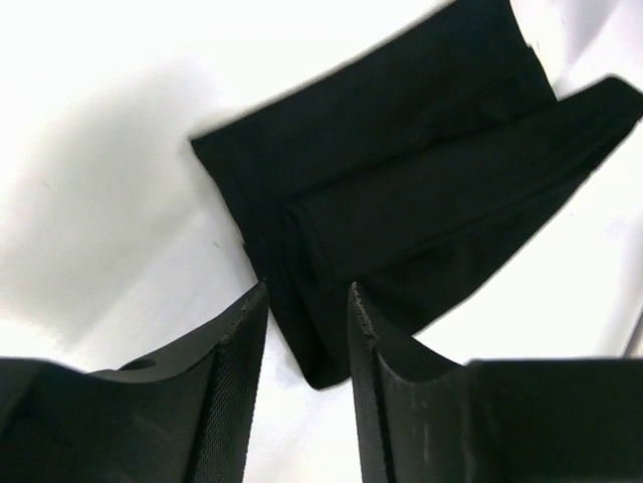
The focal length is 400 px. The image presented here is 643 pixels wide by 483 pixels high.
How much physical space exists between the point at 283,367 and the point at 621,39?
1.574ft

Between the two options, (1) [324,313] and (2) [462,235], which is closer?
(1) [324,313]

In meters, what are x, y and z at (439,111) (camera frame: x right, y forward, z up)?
(0.085, 0.285, 0.097)

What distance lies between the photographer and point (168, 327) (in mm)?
206

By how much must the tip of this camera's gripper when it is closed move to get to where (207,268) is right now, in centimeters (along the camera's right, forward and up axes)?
(-5.6, 6.4, 0.4)

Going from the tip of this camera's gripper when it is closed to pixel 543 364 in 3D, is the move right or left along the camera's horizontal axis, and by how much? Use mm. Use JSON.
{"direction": "right", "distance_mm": 25}

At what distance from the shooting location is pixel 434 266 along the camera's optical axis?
0.29 m

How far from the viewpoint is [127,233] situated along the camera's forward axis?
194mm

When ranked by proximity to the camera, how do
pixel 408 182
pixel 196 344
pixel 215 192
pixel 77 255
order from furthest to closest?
pixel 408 182 > pixel 215 192 > pixel 77 255 > pixel 196 344

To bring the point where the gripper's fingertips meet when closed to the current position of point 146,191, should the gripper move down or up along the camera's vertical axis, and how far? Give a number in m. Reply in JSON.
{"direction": "up", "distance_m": 0.043}

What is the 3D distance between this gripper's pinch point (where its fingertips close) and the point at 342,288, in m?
0.10

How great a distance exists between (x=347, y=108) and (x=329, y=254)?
0.09 m

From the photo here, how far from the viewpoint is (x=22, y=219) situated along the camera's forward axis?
0.567ft

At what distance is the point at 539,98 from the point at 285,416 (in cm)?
32.5

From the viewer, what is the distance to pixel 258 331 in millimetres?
126

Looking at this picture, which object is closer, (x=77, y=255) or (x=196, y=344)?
(x=196, y=344)

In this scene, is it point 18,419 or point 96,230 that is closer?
point 18,419

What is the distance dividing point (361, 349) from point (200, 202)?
149mm

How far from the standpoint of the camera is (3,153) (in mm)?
168

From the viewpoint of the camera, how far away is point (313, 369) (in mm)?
246

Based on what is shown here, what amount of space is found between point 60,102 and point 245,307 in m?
0.14

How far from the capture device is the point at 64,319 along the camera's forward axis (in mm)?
183

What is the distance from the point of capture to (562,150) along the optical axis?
31.6cm

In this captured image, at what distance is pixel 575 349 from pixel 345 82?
359 mm

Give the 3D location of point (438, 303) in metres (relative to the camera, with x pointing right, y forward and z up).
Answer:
(0.086, 0.291, -0.043)

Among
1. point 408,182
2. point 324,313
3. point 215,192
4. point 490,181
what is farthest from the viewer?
point 490,181

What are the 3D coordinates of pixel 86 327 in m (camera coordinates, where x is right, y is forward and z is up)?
(-0.112, 0.187, -0.039)
